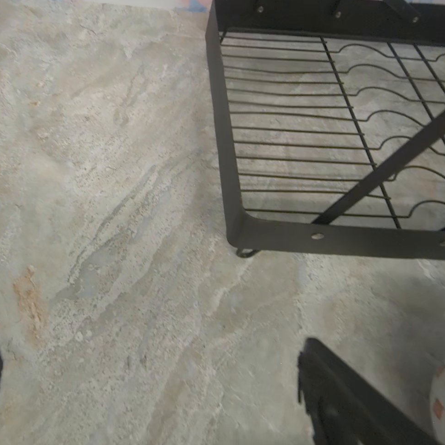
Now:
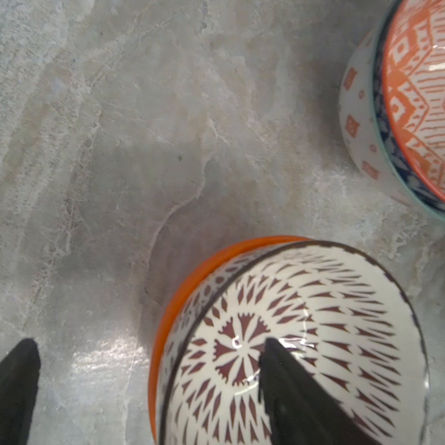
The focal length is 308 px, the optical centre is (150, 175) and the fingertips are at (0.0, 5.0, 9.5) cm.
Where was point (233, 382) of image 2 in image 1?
out of view
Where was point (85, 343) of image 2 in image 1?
out of view
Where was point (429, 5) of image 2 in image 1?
out of view
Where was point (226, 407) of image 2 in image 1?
out of view
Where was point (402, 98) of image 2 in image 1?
out of view
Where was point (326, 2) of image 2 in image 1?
[396, 316]
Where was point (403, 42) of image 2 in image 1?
out of view
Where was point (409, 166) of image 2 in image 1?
out of view
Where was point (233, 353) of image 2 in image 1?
out of view
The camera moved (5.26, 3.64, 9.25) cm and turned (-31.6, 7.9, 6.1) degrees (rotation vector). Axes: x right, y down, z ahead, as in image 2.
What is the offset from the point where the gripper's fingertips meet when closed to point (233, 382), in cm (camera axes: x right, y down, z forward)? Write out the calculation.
Same point in image 1: out of view, so can't triangulate
Depth by eye ≈ 16.9 cm
Right of the camera ≈ 4.5 cm
Down from the camera ≈ 10.6 cm
From the fingertips = (right, down, depth) - fingertips = (4.5, 10.6, 16.9) - (0.0, 5.0, 9.5) = (4.5, 5.6, 7.4) cm
Between the fingers? no
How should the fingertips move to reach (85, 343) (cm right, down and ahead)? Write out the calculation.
Same point in image 1: out of view, so can't triangulate
Depth by eye ≈ 16.6 cm
Right of the camera ≈ -3.5 cm
Down from the camera ≈ 8.5 cm
From the fingertips = (right, down, depth) - fingertips = (-3.5, 8.5, 16.6) - (0.0, 5.0, 9.5) = (-3.5, 3.5, 7.1) cm
Between the fingers? no
